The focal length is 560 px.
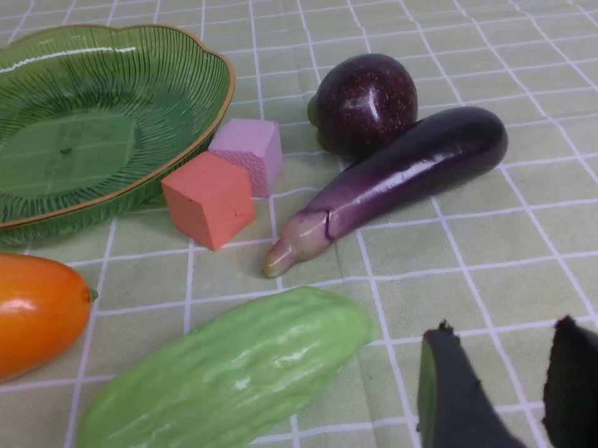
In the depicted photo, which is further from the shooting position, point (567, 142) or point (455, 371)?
point (567, 142)

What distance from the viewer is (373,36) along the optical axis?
0.502 metres

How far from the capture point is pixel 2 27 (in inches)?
23.15

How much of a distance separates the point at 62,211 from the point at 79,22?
365 millimetres

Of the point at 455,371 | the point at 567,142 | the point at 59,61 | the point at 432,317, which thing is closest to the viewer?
the point at 455,371

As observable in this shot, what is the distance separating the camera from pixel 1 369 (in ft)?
0.763

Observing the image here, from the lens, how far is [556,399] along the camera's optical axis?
107mm

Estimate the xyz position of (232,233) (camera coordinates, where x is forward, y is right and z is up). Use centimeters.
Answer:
(32.0, -3.8, -0.5)

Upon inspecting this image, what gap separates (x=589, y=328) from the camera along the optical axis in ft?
0.854

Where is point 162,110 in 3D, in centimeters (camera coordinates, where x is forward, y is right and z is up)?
(42.9, -10.3, 8.6)

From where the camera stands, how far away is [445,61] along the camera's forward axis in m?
0.456

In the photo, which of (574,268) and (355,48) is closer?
(574,268)

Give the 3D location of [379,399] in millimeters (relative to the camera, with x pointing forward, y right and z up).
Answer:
(239, 34, -75)

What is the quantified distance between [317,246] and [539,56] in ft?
0.908

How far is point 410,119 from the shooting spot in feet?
1.120

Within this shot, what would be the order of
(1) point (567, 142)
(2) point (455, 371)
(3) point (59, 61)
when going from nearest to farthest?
(2) point (455, 371)
(1) point (567, 142)
(3) point (59, 61)

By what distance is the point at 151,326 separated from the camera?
0.277 m

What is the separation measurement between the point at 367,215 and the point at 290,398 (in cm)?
12.1

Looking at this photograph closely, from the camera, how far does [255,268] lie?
0.302 metres

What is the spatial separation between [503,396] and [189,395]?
0.130 m

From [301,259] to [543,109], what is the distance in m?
0.214

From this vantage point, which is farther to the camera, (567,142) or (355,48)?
(355,48)

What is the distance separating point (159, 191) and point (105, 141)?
9.9 cm
